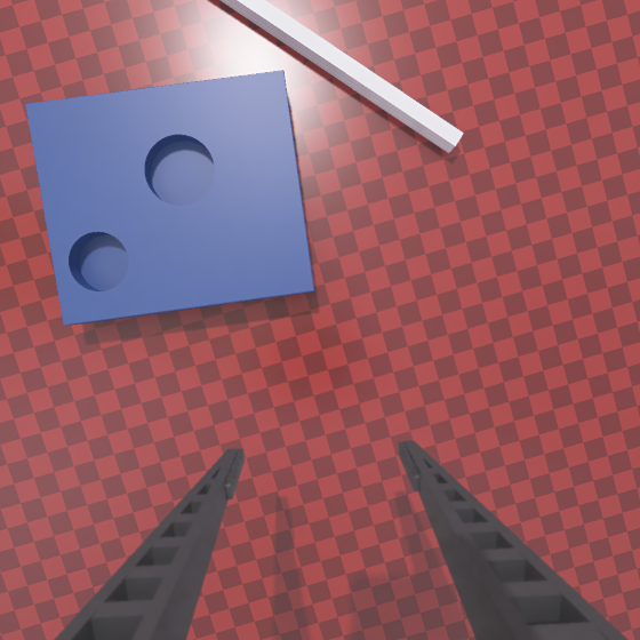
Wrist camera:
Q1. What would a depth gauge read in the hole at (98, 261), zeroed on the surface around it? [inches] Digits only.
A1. 0.4

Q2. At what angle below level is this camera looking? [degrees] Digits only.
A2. 87

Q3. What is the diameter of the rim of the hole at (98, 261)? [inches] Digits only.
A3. 1.2

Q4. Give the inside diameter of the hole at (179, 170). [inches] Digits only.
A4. 1.4

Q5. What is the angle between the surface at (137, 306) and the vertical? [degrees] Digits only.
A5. 90

